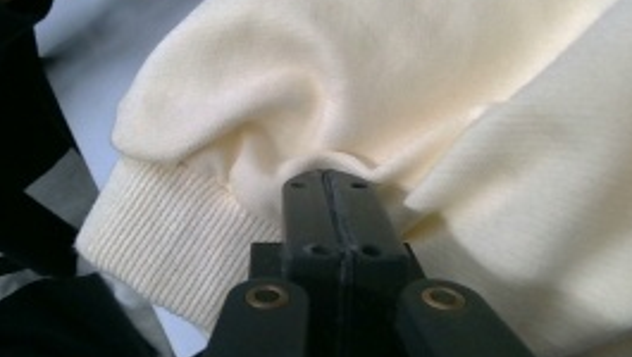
### Which is further into the scene, the surface at [137, 53] or the surface at [120, 201]? Answer in a sentence.
It's the surface at [137, 53].

### the depth at the surface at [311, 120]? Answer in a sentence.
I'd estimate 13.4 cm.

### What's the spatial distance between the surface at [137, 53] and the surface at [616, 70]? Tell me briefly.
roughly 25.3 cm

### Straight-line distance, the surface at [499, 167] to the surface at [218, 336]? Tell me briefly.
About 6.1 cm, straight-line.

### Can you see whether the surface at [299, 72] or the surface at [616, 70] is farther from the camera? Answer in a sentence.
The surface at [299, 72] is the more distant one.

### How far from the camera would you say the surface at [218, 336] is? Answer in a sentence.
It's about 6.2 cm away.

### Can you measure the surface at [311, 120] to the surface at [299, 72]? Tell me briefly.
roughly 1.3 cm

### i need the depth for the surface at [499, 167]
Tell me briefly.
9.7 cm from the camera.

